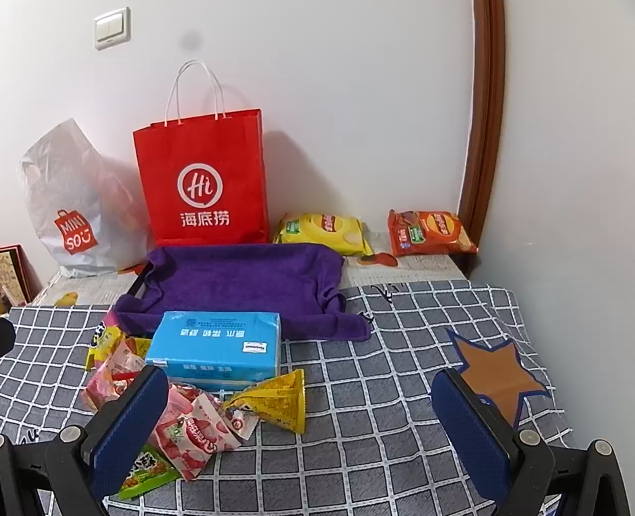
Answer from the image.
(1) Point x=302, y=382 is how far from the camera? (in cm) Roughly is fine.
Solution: about 31 cm
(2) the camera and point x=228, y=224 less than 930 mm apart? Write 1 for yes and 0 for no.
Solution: 1
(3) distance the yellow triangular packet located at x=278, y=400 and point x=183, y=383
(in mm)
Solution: about 126 mm
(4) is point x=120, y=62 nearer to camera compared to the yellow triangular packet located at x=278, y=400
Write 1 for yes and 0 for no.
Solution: 0
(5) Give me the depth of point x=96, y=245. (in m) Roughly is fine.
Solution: about 0.49 m
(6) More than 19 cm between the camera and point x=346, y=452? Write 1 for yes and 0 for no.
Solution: 1
